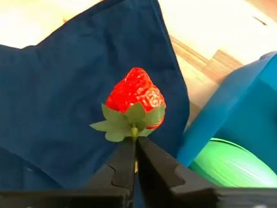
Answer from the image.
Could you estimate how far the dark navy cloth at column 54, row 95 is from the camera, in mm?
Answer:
177 millimetres
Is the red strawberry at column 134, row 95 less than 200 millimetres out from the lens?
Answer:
yes
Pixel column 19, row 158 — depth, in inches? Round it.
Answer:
8 inches
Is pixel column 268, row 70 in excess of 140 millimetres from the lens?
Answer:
yes
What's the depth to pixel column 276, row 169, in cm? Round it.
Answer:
22 centimetres
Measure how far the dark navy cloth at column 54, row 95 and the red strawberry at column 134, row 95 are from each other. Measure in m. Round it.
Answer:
0.10 metres
